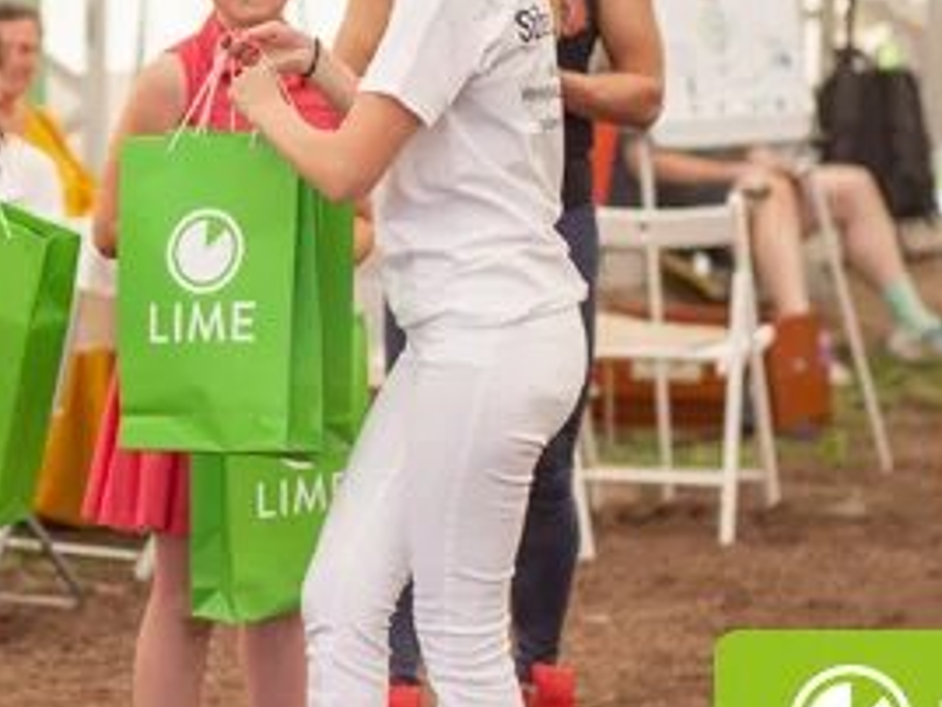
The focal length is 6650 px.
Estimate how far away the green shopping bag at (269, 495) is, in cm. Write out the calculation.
Opposite edges: (357, 312), (251, 624)
Actual size ≈ 42.6 cm
Size in pixels = √((357 − 251)² + (624 − 312)²) = 330 px
Depth = focal length × actual size / size in pixels = 6650 × 42.6 / 330 = 858.5 cm
